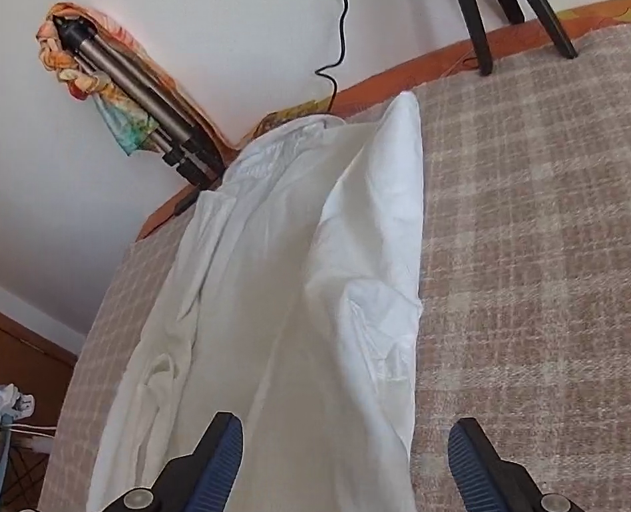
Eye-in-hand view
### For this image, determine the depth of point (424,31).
around 367 mm

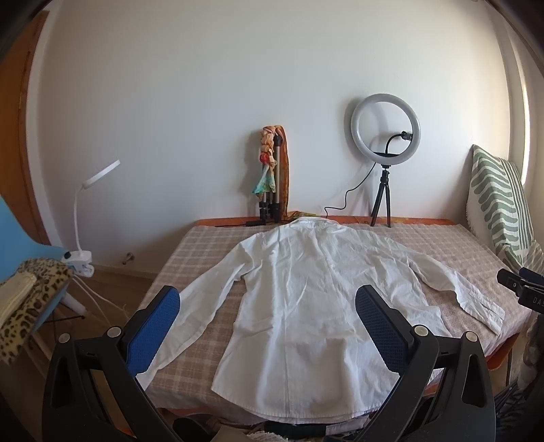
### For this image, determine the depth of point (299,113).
around 627 mm

